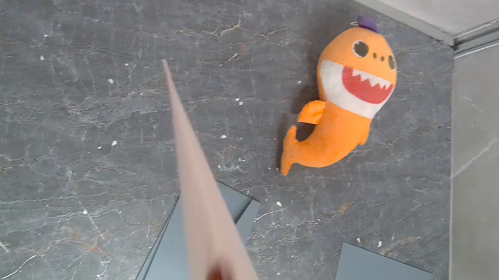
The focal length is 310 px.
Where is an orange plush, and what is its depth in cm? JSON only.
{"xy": [356, 61], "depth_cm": 41.7}
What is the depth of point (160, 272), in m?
0.365
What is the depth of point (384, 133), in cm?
54.4
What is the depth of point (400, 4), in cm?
59.5
